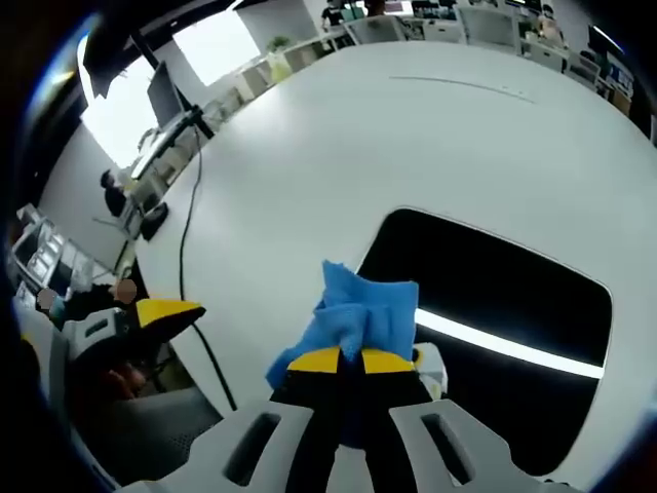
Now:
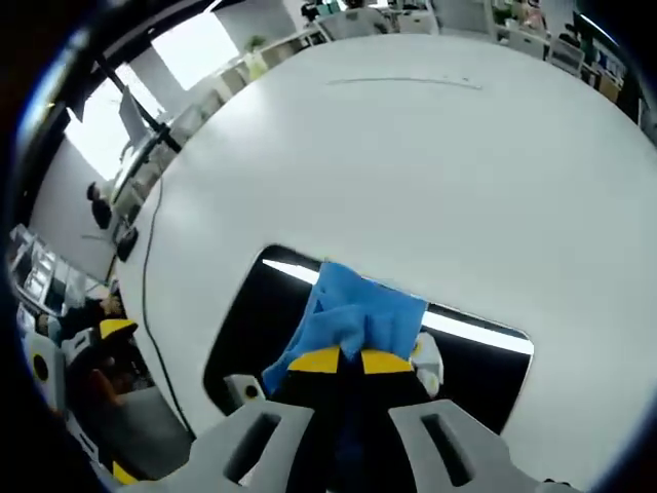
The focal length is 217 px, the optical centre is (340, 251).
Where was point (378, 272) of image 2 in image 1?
[510, 238]
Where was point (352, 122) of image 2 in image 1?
[440, 113]
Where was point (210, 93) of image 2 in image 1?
[231, 91]
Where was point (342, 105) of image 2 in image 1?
[421, 97]
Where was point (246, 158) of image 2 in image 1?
[327, 132]
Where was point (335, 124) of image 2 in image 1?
[424, 112]
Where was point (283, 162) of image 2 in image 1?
[381, 137]
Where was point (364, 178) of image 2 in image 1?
[474, 160]
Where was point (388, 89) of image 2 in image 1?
[459, 91]
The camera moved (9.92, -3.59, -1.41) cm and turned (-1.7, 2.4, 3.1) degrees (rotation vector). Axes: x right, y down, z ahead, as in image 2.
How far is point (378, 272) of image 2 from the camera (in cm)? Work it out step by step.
Match in image 1: (510, 238)
Lens distortion: too large to triangulate
Depth by eye ≈ 14.9 cm
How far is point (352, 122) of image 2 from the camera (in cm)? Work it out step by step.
Match in image 1: (440, 113)
Lens distortion: too large to triangulate
Depth by eye ≈ 23.7 cm
